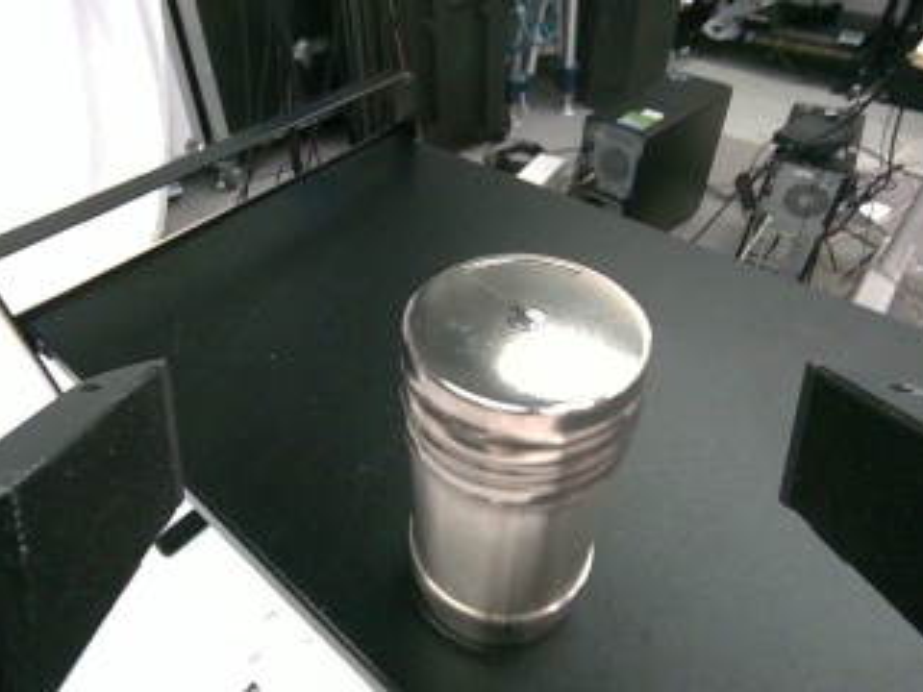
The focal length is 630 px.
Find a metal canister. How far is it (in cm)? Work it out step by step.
Pixel: (526, 327)
Endpoints: (411, 444), (625, 452)
Size in the image = √((625 − 411)² + (452 − 444)²) = 214 px
Actual size ≈ 3.5 cm
Distance from the camera = focal length × actual size ÷ size in the image = 630 × 3.5 ÷ 214 = 10.3 cm
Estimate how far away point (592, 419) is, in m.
0.091
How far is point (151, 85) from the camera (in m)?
1.601
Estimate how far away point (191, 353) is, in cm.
21.8
